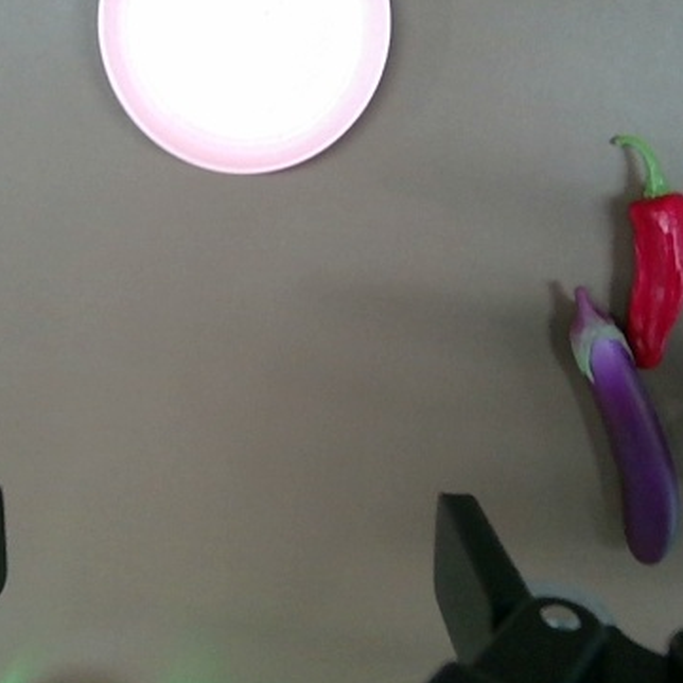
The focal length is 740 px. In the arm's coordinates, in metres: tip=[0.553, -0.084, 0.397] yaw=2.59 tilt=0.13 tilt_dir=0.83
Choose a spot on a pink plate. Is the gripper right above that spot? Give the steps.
Pink plate: at (246, 8)
Spot straight below the gripper: (266, 224)
Error right in the picture ≈ -0.010 m
Error up in the picture ≈ 0.155 m
Picture right, in the arm's axes = (cos(yaw), sin(yaw)) = (cos(2.59), sin(2.59)) = (-0.852, 0.524)
Picture up, in the arm's axes = (-sin(yaw), cos(yaw)) = (-0.524, -0.852)
Move = error right × picture right + error up × picture up = -0.010 × (-0.852, 0.524) + 0.155 × (-0.524, -0.852) = (-0.073, -0.137) m
Target = tip + move = (0.553, -0.084) + (-0.073, -0.137) = (0.480, -0.221) m
Distance to move = √((-0.073)² + (-0.137)²) = 0.155 m
Lined up (within 0.02 m)? 0.155 ≥ 0.02, so no
